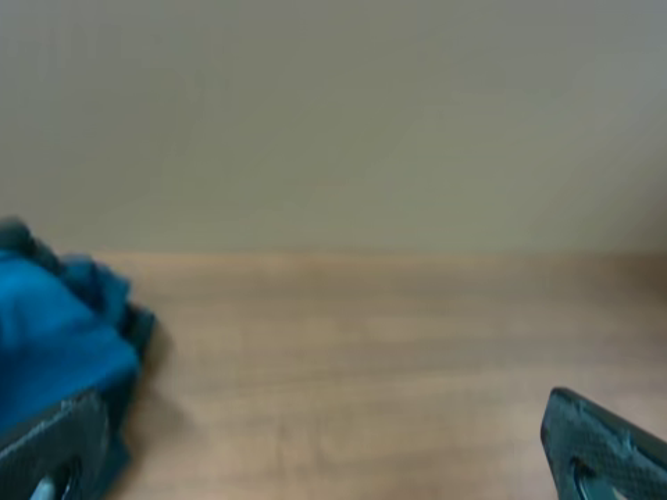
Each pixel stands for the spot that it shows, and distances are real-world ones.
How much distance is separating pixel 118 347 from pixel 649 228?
848 mm

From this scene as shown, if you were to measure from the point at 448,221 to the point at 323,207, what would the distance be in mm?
197

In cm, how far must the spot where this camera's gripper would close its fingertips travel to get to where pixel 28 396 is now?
28.6

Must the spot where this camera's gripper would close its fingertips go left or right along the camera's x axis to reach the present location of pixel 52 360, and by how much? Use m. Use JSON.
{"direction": "left", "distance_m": 0.190}

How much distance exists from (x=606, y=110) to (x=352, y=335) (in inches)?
18.34

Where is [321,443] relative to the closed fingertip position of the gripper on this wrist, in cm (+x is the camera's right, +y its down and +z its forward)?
(-0.9, 14.5, 31.9)

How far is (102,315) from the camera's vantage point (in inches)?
15.70

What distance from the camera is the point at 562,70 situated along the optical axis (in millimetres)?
568

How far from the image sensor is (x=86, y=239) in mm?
580

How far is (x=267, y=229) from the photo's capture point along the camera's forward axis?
62.9 centimetres

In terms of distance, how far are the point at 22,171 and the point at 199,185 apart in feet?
0.65

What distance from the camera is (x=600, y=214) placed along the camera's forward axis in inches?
29.17

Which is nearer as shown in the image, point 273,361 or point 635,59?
point 273,361

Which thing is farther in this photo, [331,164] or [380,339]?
[331,164]

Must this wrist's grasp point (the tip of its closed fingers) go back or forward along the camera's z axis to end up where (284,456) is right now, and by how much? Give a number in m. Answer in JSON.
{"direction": "forward", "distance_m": 0.303}

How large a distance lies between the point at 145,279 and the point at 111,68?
247 mm

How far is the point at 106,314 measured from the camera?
1.319ft

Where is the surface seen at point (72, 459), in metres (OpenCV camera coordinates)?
(-0.048, 0.039, 0.082)

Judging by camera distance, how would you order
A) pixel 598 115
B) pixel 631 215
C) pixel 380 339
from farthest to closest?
1. pixel 631 215
2. pixel 598 115
3. pixel 380 339

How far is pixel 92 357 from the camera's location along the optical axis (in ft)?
1.06

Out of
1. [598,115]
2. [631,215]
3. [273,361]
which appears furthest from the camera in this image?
[631,215]

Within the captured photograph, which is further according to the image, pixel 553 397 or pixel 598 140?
pixel 598 140

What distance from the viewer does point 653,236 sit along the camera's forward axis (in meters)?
0.80

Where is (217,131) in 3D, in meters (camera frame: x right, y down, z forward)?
(-0.137, -0.140, 0.529)

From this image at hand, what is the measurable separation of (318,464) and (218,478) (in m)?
0.09

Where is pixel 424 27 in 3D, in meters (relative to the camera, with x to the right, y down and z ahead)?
(0.101, -0.249, 0.502)

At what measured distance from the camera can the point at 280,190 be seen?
594mm
